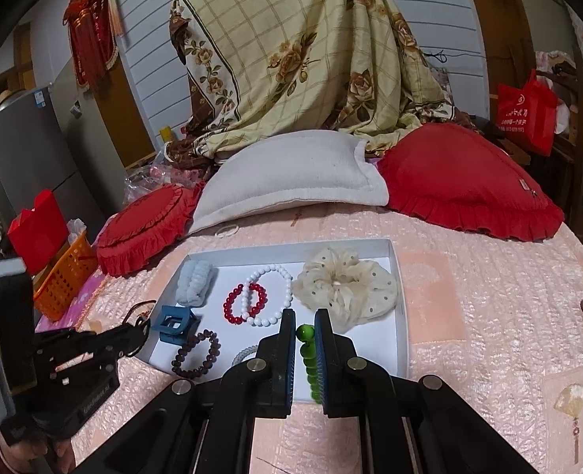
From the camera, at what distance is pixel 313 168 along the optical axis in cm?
41.2

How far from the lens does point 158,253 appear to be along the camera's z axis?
47.8 centimetres

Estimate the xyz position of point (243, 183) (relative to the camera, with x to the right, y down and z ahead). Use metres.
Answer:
(-0.092, -0.103, 0.455)

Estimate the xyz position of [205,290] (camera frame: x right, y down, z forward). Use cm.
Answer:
(-13.2, 8.0, 35.2)

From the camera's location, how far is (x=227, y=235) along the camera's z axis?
0.480m

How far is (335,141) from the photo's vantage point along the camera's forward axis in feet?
1.606

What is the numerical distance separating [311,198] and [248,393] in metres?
0.361

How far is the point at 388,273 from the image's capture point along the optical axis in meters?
0.267

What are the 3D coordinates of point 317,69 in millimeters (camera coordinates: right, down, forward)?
(83, -572, 684)

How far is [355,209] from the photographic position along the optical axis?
41.7 centimetres

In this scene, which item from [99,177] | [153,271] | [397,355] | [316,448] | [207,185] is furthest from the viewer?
[99,177]

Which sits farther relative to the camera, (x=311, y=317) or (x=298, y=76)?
(x=298, y=76)

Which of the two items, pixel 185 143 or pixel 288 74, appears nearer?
pixel 288 74

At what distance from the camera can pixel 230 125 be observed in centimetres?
89.9

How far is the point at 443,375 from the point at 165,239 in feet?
1.673

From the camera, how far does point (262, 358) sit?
0.082m

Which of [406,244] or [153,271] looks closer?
[406,244]

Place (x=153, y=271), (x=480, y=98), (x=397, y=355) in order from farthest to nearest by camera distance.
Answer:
(x=480, y=98) > (x=153, y=271) > (x=397, y=355)

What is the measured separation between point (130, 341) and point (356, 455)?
230 mm

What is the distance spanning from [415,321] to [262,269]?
0.740ft

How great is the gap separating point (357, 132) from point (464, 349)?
2.721ft

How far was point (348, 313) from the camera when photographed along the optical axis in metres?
0.240

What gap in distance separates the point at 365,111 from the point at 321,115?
182mm
